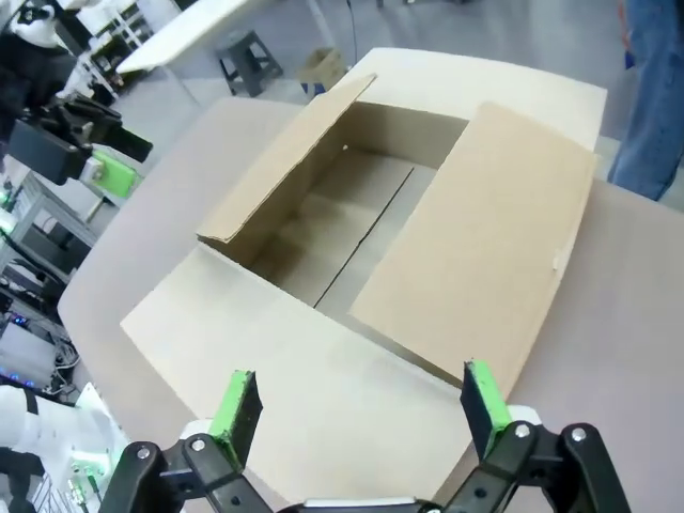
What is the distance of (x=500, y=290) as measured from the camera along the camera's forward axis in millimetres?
257

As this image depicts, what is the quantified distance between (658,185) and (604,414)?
36.95 inches

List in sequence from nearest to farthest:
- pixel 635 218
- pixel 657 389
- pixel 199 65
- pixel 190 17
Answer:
pixel 657 389, pixel 635 218, pixel 190 17, pixel 199 65

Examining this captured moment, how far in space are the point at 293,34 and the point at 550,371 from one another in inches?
120.56

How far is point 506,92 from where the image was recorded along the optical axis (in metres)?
0.38

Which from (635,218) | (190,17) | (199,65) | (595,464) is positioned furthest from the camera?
(199,65)

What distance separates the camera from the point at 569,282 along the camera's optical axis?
0.35 meters

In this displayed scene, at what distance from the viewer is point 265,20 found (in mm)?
2986

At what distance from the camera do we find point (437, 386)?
25.4cm

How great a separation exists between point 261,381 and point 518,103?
376 millimetres

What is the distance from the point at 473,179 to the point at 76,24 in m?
5.24

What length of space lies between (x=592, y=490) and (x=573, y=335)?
0.31 m

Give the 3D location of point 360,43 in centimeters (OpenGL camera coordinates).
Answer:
(11.8, 147.2, -227.6)

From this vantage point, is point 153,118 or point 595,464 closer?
point 595,464

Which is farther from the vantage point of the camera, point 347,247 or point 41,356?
point 41,356

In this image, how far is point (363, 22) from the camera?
7.984ft

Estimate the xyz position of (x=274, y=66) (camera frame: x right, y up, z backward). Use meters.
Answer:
(-0.455, 1.314, -2.306)

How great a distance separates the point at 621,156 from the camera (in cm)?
92.4

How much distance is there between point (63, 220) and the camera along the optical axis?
1.52 meters

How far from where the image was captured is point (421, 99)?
41.2 centimetres

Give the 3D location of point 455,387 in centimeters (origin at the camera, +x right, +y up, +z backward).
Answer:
(7.9, -8.5, -25.3)

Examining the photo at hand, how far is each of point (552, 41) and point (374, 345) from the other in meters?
2.30

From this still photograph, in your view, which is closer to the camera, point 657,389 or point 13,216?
point 657,389
